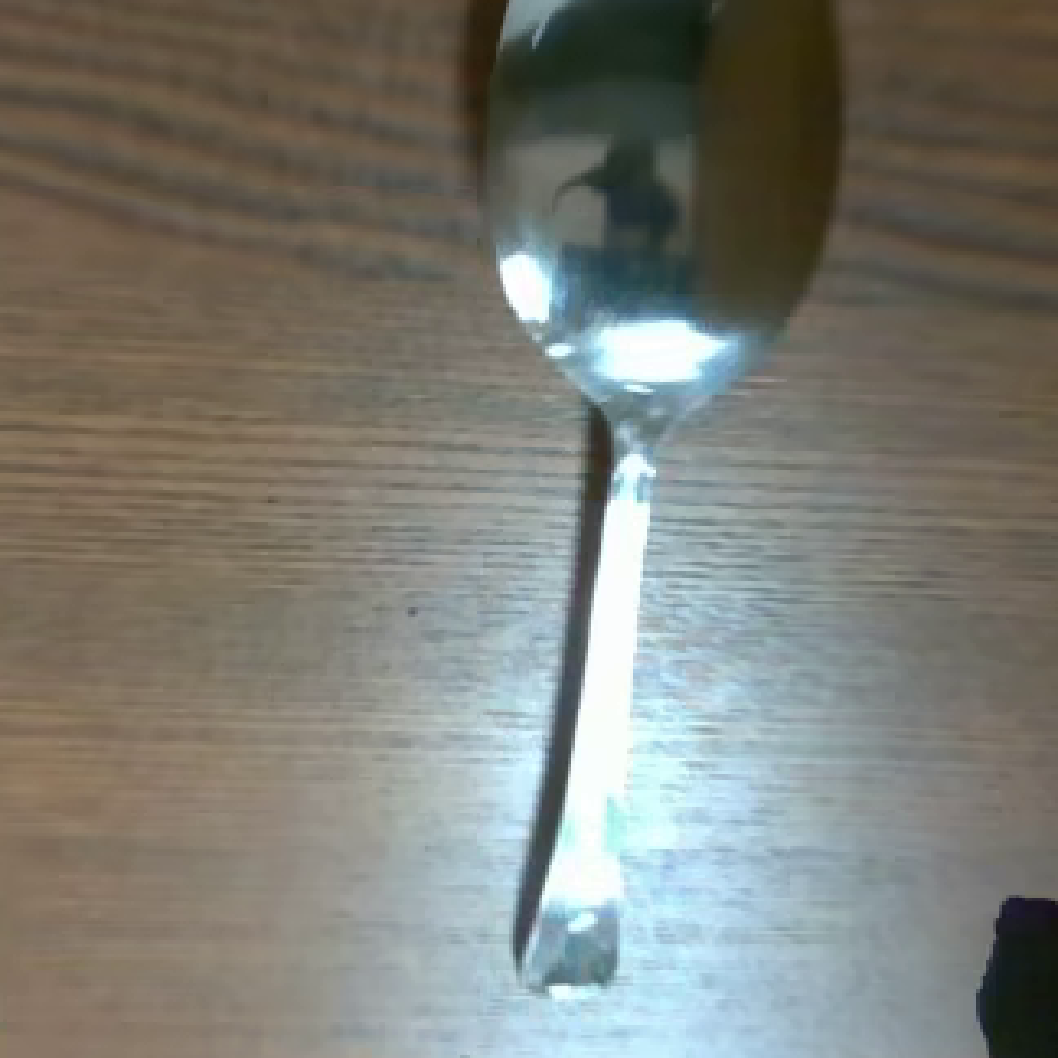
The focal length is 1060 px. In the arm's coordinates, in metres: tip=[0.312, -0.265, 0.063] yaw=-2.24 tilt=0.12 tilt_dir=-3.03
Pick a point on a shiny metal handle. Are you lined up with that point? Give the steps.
Shiny metal handle: at (576, 938)
Spot straight below the gripper: (429, 555)
Offset right in the picture ≈ 0.027 m
Offset up in the picture ≈ -0.082 m
Picture right, in the arm's axes = (cos(yaw), sin(yaw)) = (cos(-2.24), sin(-2.24)) = (-0.620, -0.784)
Picture up, in the arm's axes = (-sin(yaw), cos(yaw)) = (0.784, -0.620)
Move = offset right * picture right + offset up * picture up = 0.027 * (-0.620, -0.784) + (-0.082) * (0.784, -0.620) = (-0.081, 0.030) m
Goal = tip + move = (0.312, -0.265) + (-0.081, 0.030) = (0.231, -0.235) m
Distance to move = sqrt((-0.081)^2 + 0.030^2) = 0.086 m
Lined up (within 0.02 m)? 0.086 >= 0.02, so no
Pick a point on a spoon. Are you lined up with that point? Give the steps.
Spoon: at (661, 128)
Spot straight below the gripper: (429, 555)
Offset right in the picture ≈ 0.029 m
Offset up in the picture ≈ 0.060 m
Picture right, in the arm's axes = (cos(yaw), sin(yaw)) = (cos(-2.24), sin(-2.24)) = (-0.620, -0.784)
Picture up, in the arm's axes = (-sin(yaw), cos(yaw)) = (0.784, -0.620)
Move = offset right * picture right + offset up * picture up = 0.029 * (-0.620, -0.784) + 0.060 * (0.784, -0.620) = (0.029, -0.060) m
Goal = tip + move = (0.312, -0.265) + (0.029, -0.060) = (0.341, -0.325) m
Distance to move = sqrt(0.029^2 + (-0.060)^2) = 0.067 m
Lined up (within 0.02 m)? 0.067 >= 0.02, so no
